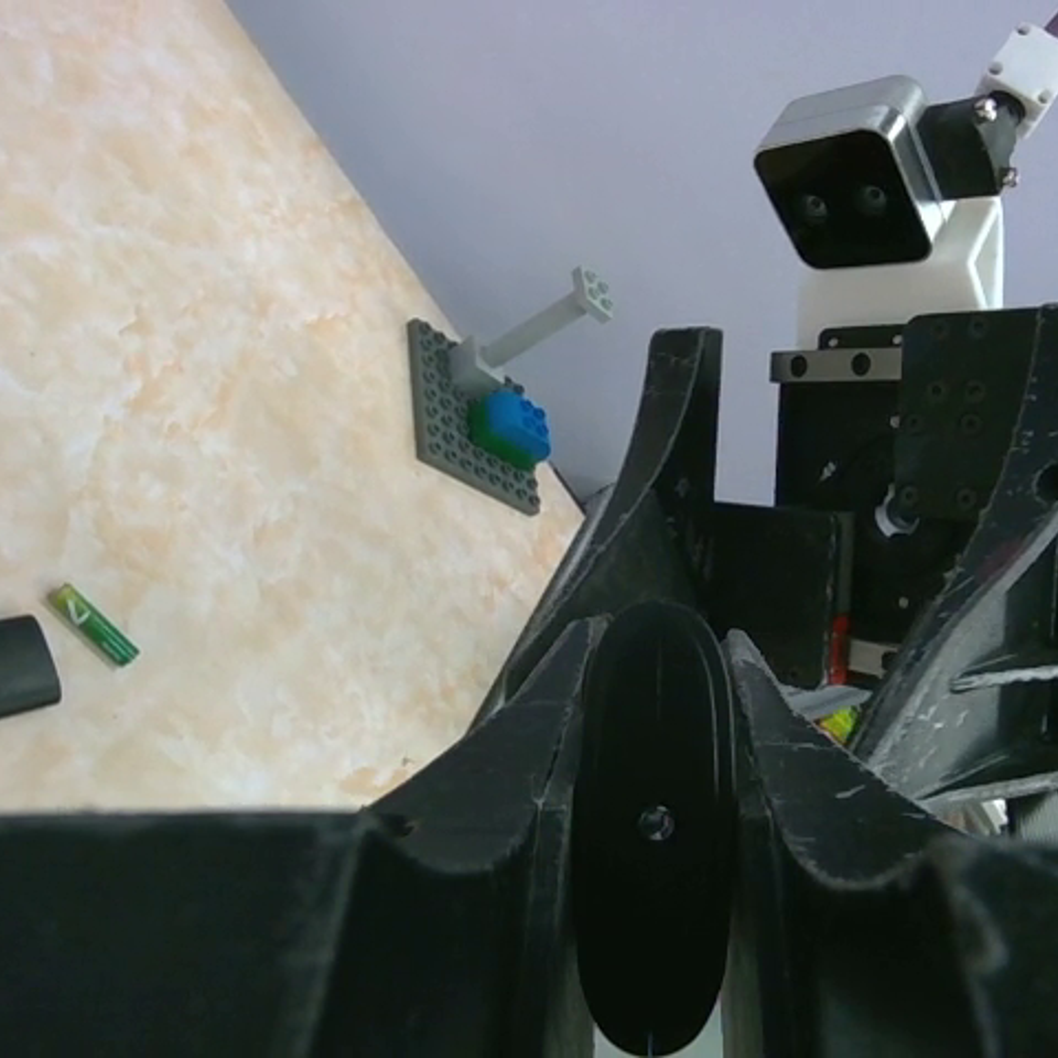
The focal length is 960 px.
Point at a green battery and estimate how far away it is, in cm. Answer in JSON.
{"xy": [71, 605], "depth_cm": 41.1}
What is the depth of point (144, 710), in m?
0.426
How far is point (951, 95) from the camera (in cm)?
70.5
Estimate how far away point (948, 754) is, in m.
0.180
